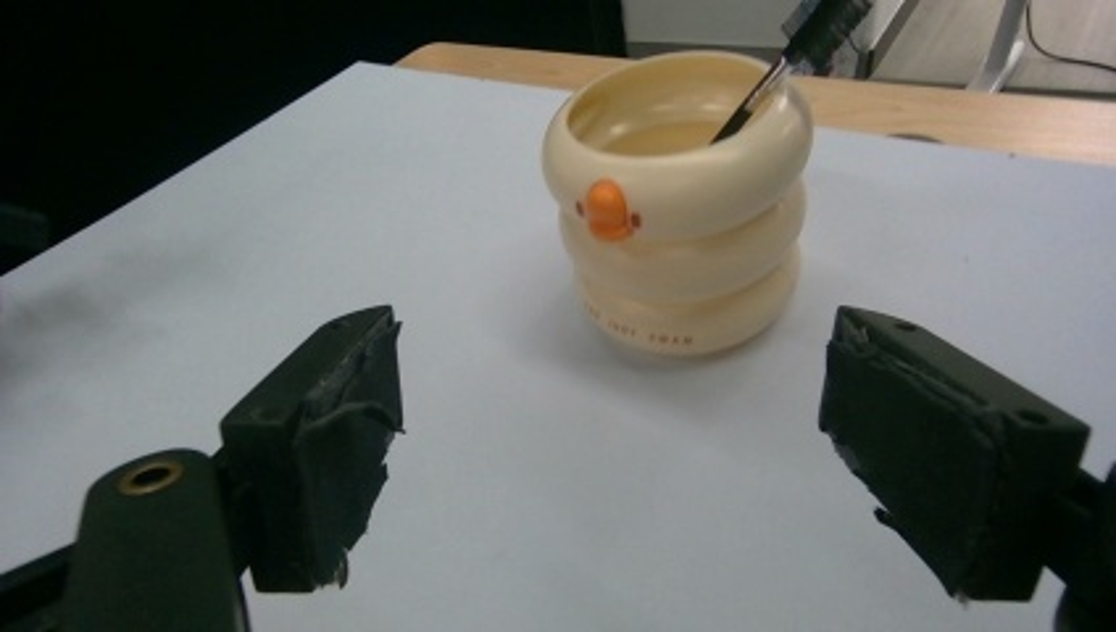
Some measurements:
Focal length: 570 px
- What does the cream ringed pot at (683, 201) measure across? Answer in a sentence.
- A grasp on the cream ringed pot at (683, 201) requires a jaw opening of about 9.2 centimetres.
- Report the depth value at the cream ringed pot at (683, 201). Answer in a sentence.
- In camera coordinates, the cream ringed pot at (683, 201) has a depth of 18.9 centimetres.
